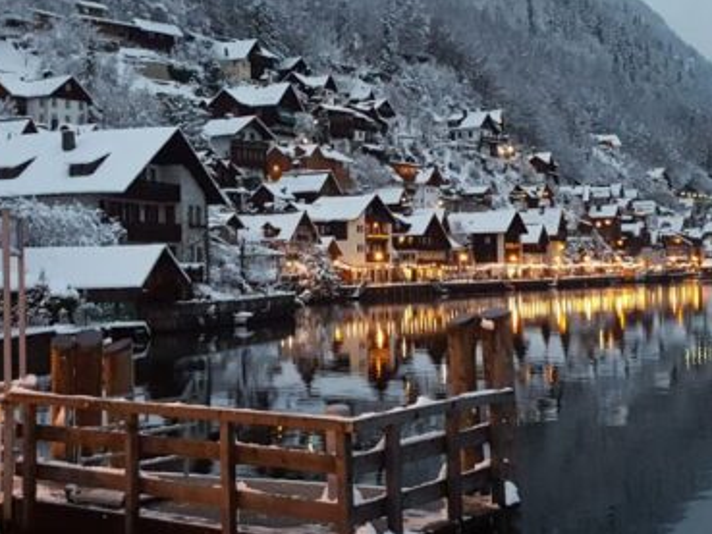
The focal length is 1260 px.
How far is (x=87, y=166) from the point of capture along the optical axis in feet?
252

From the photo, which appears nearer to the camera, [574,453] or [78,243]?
[574,453]

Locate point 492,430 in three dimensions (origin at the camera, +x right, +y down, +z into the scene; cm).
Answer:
(169, 202, 1554)

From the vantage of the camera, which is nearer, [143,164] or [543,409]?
[543,409]

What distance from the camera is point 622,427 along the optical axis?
36.5 m

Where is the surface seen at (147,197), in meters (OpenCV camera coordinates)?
(-12.89, -4.31, 77.85)

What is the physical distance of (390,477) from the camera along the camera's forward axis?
45.0 feet

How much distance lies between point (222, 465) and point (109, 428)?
2.79 metres

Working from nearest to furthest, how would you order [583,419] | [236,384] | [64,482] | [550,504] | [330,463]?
[330,463], [64,482], [550,504], [583,419], [236,384]

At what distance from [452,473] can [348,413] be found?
1.61 meters

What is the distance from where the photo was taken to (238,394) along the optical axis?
4364 centimetres

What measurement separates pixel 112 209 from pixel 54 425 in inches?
2416

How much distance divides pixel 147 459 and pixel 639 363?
4113cm

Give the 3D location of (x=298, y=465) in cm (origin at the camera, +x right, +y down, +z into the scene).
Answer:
(-61, 210, 1338)

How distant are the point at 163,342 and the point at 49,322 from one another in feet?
32.6

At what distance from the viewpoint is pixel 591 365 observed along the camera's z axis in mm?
54058

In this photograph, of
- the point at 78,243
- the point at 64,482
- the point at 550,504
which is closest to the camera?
the point at 64,482

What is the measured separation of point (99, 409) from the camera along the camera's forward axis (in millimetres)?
15505

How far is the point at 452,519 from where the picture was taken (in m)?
14.6

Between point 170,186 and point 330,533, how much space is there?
67378 millimetres

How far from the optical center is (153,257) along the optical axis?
63.0 meters

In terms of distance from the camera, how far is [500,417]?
15663 mm
